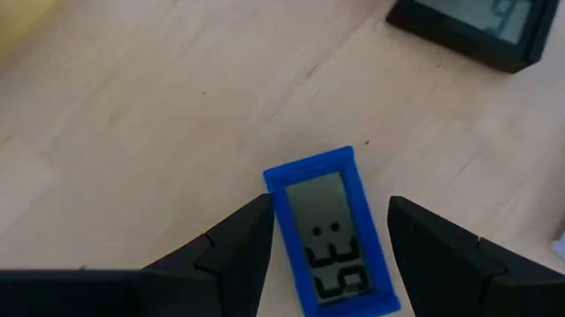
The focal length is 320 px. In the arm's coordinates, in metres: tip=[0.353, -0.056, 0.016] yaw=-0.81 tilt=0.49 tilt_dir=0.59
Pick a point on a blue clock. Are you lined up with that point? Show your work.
Blue clock: at (329, 236)
Spot straight below the gripper: (325, 207)
Gap right in the image ≈ 0.001 m
Gap up in the image ≈ -0.011 m
Image right, in the arm's axes = (cos(yaw), sin(yaw)) = (cos(-0.81), sin(-0.81)) = (0.689, -0.724)
Image up, in the arm's axes = (-sin(yaw), cos(yaw)) = (0.724, 0.689)
Move = gap right × image right + gap up × image up = 0.001 × (0.689, -0.724) + (-0.011) × (0.724, 0.689) = (-0.007, -0.008) m
Target = tip + move = (0.353, -0.056) + (-0.007, -0.008) = (0.346, -0.064) m
Distance to move = √((-0.007)² + (-0.008)²) = 0.011 m
Lined up (within 0.02 m)? 0.011 < 0.02, so yes
